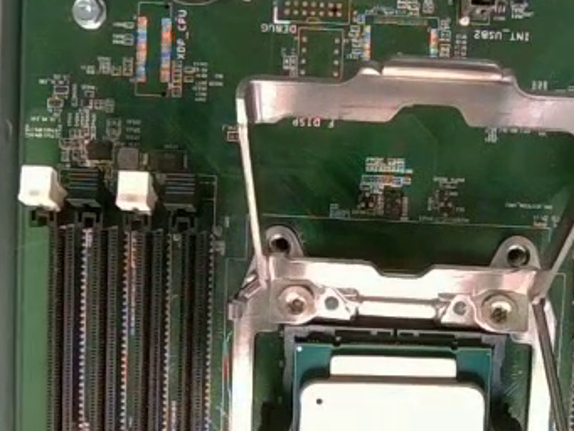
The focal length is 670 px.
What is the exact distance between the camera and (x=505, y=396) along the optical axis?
6.12 inches

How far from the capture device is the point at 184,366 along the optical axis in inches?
6.38

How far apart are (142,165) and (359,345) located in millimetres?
66

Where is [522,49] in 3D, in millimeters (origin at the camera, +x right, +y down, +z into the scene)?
(55, -39, 150)

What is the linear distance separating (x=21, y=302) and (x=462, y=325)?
0.343 feet

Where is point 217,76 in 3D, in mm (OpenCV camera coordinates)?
(-16, -32, 158)

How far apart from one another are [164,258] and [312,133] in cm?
4.5

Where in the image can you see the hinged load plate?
(425, 100)

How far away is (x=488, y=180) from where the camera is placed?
15.3 centimetres

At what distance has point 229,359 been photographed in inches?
6.36

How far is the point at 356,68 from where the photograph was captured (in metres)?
0.153

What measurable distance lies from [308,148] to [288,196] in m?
0.012

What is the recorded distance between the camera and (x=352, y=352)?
6.00 inches

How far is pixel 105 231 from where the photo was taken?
0.159 meters

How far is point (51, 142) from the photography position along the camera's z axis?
163 mm
